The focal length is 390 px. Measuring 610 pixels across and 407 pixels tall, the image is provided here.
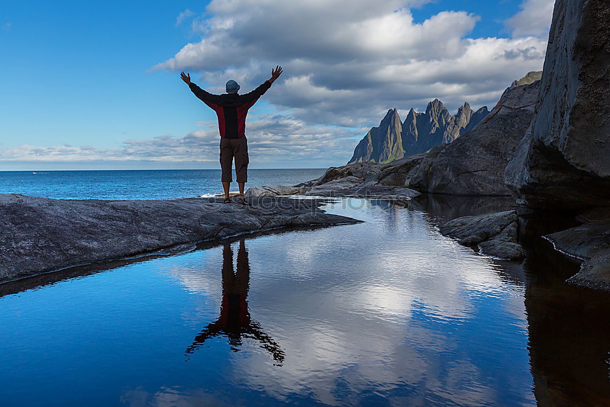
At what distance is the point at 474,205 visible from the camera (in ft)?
40.2

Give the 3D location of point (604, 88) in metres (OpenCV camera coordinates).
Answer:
(2.83, -1.09, 3.68)

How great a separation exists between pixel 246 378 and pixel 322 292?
163 centimetres

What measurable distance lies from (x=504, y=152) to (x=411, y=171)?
616cm

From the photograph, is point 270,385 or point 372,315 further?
point 372,315

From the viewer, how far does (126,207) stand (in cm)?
652

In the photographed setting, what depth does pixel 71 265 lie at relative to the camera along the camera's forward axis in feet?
15.5

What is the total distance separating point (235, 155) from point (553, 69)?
620cm

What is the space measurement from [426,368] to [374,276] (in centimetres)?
206

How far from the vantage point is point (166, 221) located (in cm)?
649

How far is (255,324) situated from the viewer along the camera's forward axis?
2.95m

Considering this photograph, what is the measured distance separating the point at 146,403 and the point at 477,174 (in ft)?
56.1

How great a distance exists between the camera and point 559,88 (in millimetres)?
4582

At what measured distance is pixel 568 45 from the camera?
13.8 ft

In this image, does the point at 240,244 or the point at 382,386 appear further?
the point at 240,244

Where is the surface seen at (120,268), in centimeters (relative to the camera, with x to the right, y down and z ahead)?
(-220, 78, 465)

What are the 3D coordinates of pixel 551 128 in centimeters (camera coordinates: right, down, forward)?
(293, -89, 464)

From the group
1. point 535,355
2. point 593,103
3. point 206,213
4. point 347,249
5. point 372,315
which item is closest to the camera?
point 535,355

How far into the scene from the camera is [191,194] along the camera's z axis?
113ft

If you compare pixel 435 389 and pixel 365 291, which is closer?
pixel 435 389

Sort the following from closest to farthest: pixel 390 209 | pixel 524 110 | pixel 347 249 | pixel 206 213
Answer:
pixel 347 249, pixel 206 213, pixel 390 209, pixel 524 110

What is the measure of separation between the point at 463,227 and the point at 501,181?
35.1ft

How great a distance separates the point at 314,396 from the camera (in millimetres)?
2023
